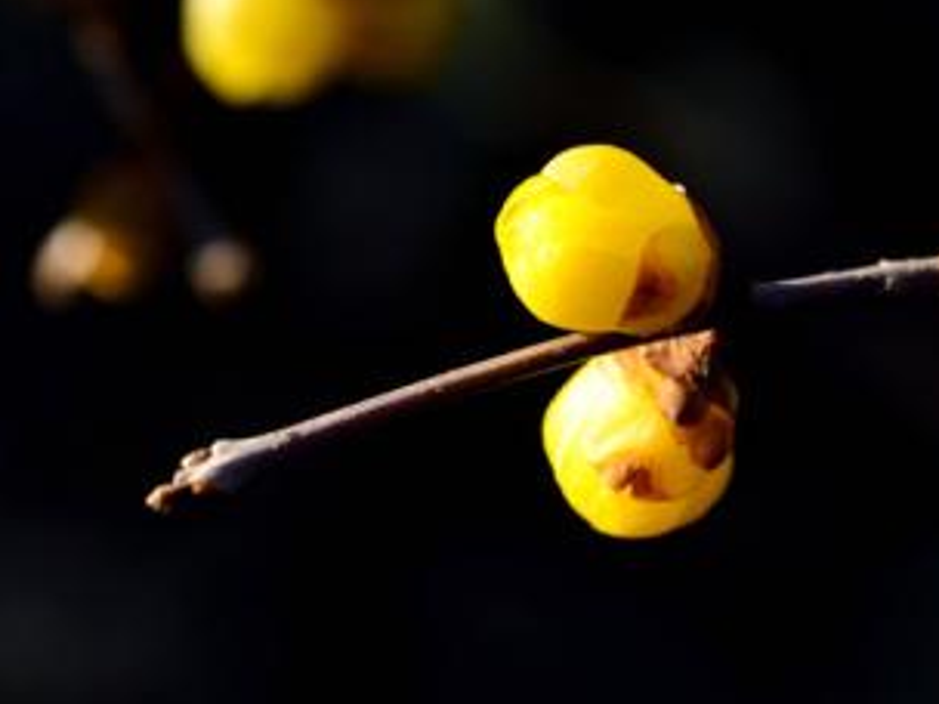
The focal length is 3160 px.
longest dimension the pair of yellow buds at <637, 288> ~2.0 cm.
